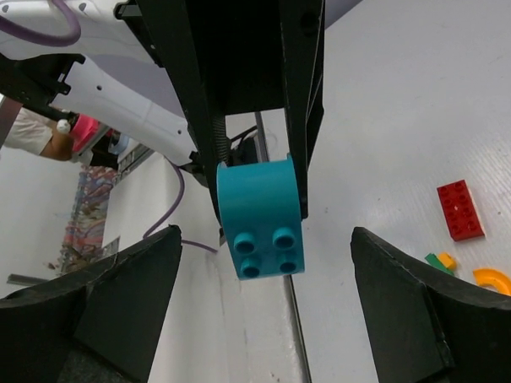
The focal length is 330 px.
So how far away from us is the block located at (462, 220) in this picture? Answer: 14.3 inches
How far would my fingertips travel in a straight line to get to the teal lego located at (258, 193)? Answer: 1.0 inches
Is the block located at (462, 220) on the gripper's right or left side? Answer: right
